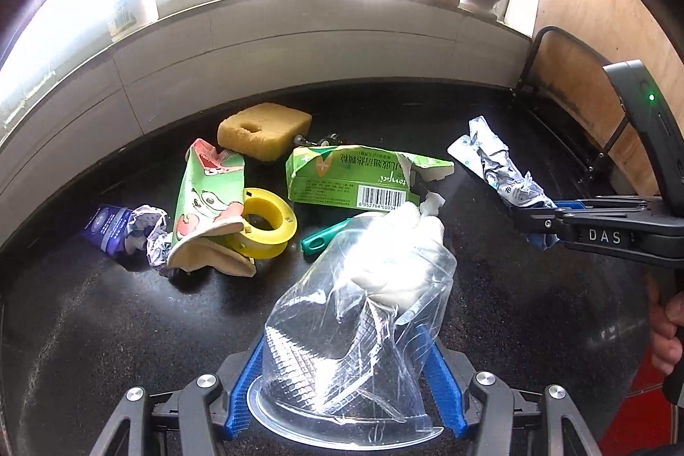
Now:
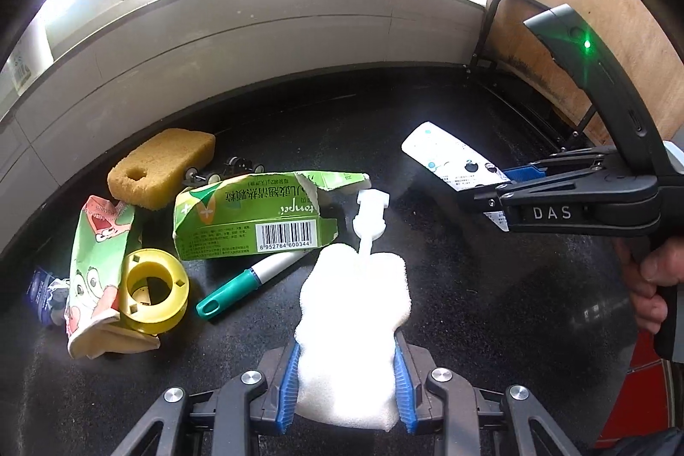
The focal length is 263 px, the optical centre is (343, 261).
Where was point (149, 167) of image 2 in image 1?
[263, 125]
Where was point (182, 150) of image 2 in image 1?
[288, 119]
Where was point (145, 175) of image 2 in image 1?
[260, 130]
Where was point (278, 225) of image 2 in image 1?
[376, 189]
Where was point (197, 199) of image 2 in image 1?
[317, 153]
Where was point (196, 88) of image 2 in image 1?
[293, 73]
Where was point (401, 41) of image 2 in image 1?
[462, 63]
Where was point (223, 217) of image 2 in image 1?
[335, 173]
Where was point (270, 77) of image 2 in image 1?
[355, 76]
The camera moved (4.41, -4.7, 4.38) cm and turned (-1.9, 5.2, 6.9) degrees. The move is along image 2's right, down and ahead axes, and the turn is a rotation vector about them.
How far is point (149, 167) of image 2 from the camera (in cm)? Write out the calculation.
In image 1: (263, 125)
Lens distortion: too large to triangulate
Estimated depth ≈ 15.5 cm
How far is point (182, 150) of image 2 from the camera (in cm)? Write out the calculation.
In image 1: (288, 119)
Lens distortion: too large to triangulate
Estimated depth ≈ 18.1 cm
